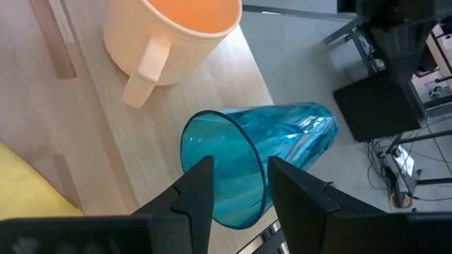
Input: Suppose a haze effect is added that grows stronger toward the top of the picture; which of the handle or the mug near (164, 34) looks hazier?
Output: the mug
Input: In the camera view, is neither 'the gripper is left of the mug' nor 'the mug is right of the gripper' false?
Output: no
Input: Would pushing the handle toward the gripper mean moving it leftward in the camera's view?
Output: no
